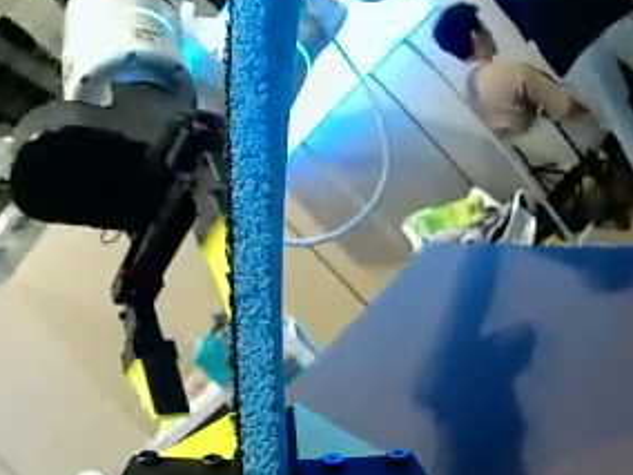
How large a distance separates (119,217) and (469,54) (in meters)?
1.894

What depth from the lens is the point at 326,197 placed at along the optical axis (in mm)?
2234

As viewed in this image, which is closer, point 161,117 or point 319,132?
point 161,117

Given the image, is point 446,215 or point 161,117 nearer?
point 161,117

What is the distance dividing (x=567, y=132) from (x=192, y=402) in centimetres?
189.3

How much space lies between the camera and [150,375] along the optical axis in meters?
0.224

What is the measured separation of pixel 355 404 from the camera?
71.8 cm

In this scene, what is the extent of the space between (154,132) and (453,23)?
186.9 centimetres

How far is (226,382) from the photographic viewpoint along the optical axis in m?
1.707

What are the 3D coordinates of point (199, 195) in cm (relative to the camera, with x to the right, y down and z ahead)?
(-5.7, -2.1, 22.6)

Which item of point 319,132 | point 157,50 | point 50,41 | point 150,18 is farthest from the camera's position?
point 50,41

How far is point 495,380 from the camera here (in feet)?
1.625

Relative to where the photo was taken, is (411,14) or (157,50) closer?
(157,50)

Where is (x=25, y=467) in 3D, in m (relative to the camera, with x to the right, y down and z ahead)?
(-1.450, 1.193, 1.862)

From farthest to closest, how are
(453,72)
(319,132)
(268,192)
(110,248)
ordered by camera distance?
(110,248) → (319,132) → (453,72) → (268,192)

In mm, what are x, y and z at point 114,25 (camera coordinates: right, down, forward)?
(-143, -153, 293)

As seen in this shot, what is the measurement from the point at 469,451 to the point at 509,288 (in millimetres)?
278

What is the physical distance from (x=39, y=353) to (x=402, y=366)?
2.356m

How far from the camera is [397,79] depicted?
6.712ft

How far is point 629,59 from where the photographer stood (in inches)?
45.19

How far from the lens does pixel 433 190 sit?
222.1cm

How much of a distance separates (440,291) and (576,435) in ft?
1.633

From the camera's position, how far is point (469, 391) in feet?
1.705
